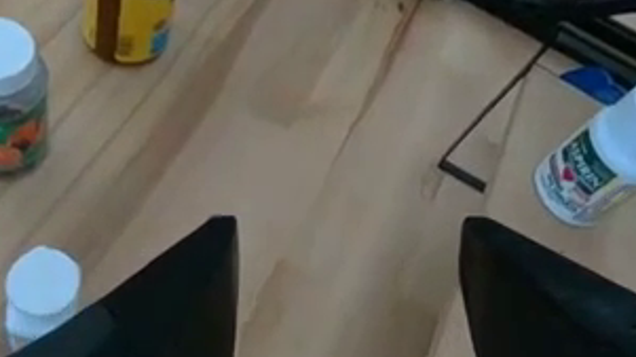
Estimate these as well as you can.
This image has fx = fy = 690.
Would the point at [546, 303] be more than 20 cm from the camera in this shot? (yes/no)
no

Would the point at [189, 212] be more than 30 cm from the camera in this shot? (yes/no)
yes

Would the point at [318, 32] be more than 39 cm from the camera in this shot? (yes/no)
yes

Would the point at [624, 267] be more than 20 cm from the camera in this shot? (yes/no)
yes

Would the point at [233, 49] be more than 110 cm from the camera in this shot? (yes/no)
no

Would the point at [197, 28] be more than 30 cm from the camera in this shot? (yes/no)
yes

